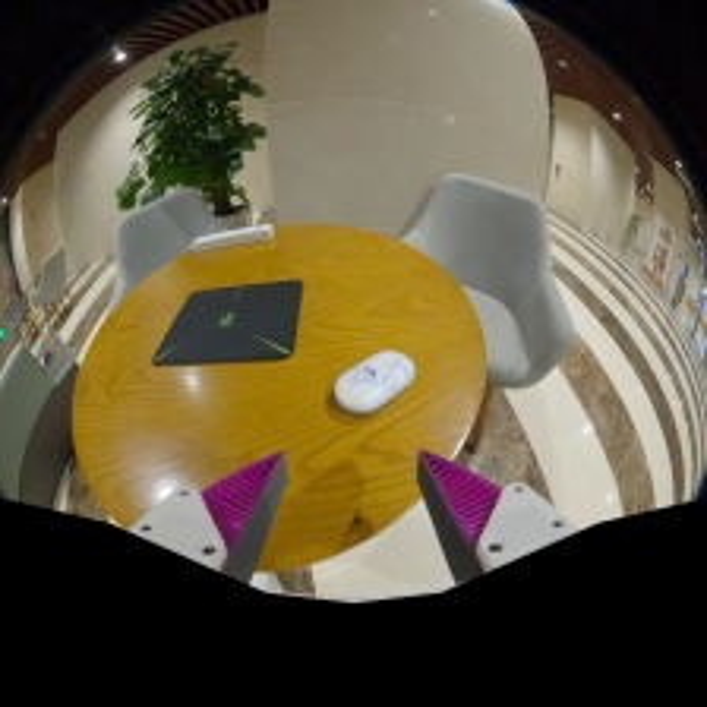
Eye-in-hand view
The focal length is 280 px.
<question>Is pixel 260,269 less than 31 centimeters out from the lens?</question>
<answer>no</answer>
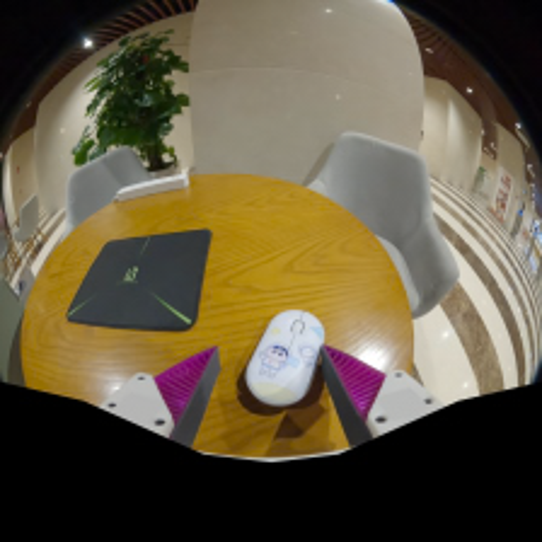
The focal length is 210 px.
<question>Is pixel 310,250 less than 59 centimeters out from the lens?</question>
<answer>yes</answer>
